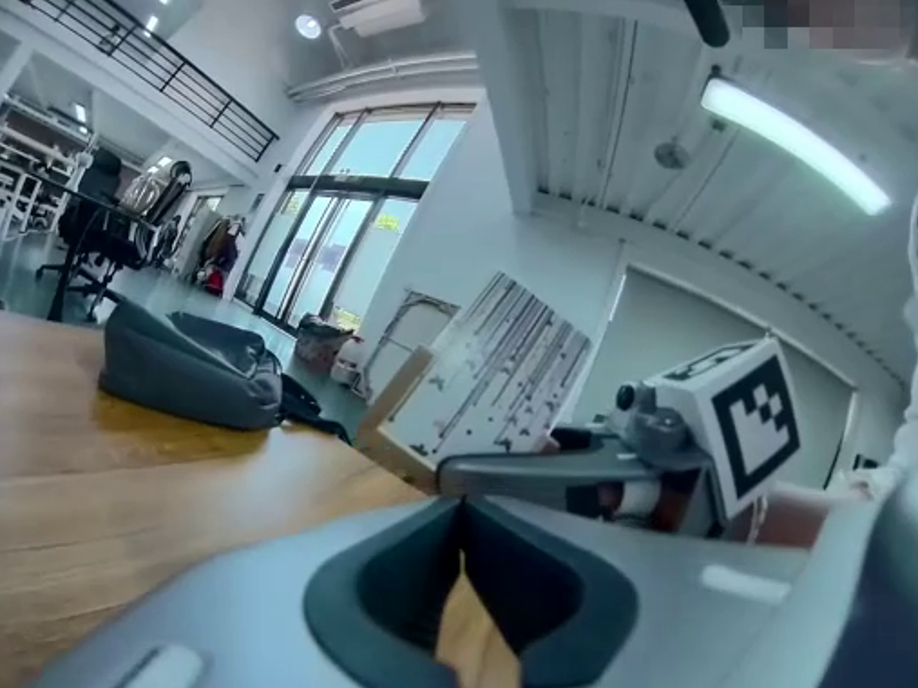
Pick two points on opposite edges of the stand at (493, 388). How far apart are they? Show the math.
Physical size: about 7.8 cm
Edge pixels: (441, 353), (550, 427)
Size in the image = sqrt((550 - 441)^2 + (427 - 353)^2) = 132 px
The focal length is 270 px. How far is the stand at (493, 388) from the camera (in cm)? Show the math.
Distance from the camera = focal length * physical size / size in the image = 270 * 7.8 / 132 = 16.0 cm
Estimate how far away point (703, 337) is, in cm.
210.6
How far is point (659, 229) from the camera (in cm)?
211.0
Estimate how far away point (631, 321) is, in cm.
231.2
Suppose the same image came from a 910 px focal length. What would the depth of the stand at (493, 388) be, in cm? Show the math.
Distance from the camera = focal length * physical size / size in the image = 910 * 7.8 / 132 = 53.8 cm
